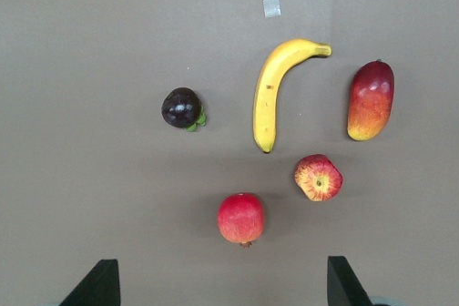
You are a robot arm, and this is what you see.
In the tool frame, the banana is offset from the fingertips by 43 millimeters right, 91 millimeters up and 375 millimeters forward.
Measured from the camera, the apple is 523 millimeters away.
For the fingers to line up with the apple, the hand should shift 114 millimeters right.
